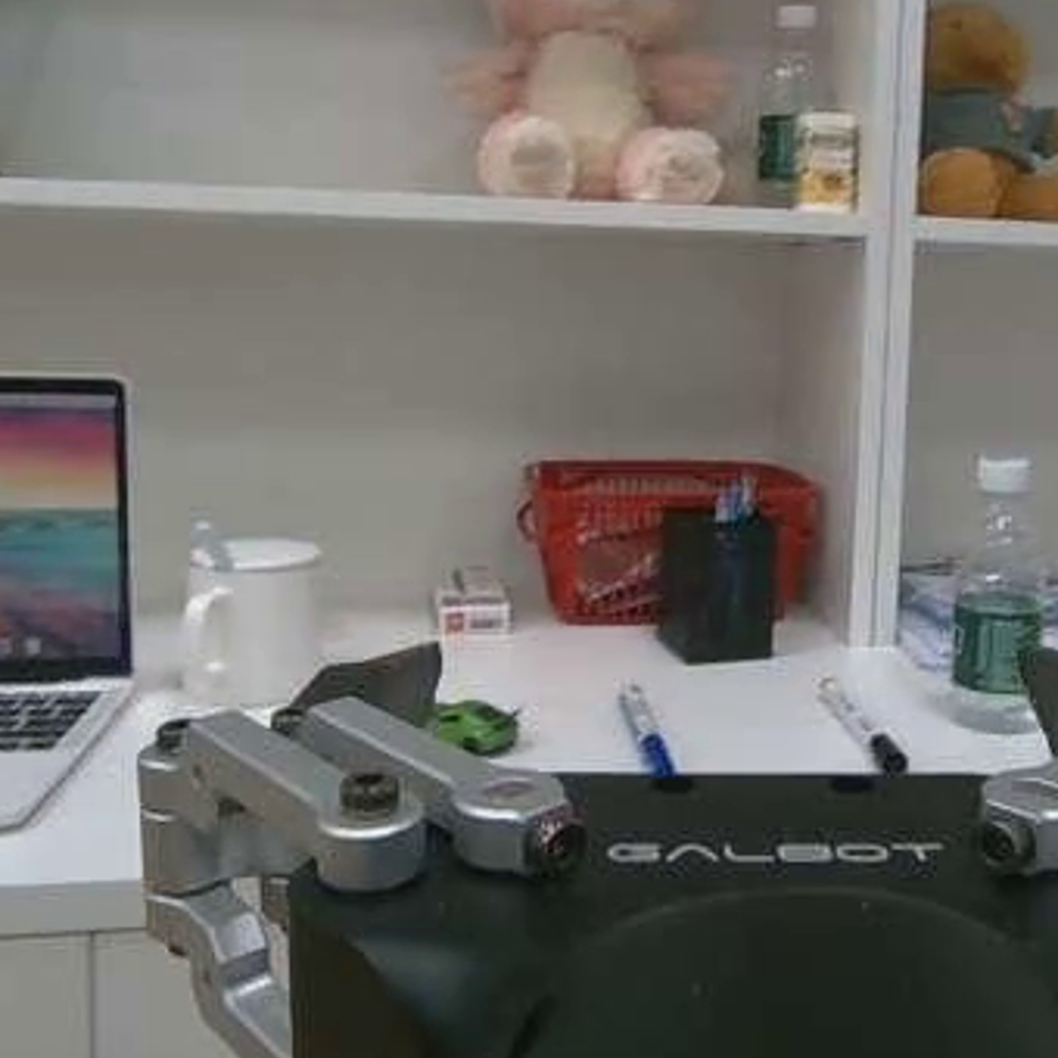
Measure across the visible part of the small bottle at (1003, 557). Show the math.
Physical size ≈ 17.7 cm
Endpoints: (990, 729), (1011, 459)
Apparent size = √((1011 − 990)² + (729 − 459)²) = 271 px
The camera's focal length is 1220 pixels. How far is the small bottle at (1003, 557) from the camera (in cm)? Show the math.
Distance = focal length × physical size / apparent size = 1220 × 17.7 / 271 = 79.7 cm
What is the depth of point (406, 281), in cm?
112.7
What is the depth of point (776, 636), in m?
1.00
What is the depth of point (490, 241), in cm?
113.6
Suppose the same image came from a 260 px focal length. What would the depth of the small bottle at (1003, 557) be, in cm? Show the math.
Distance = focal length × physical size / apparent size = 260 × 17.7 / 271 = 17.0 cm
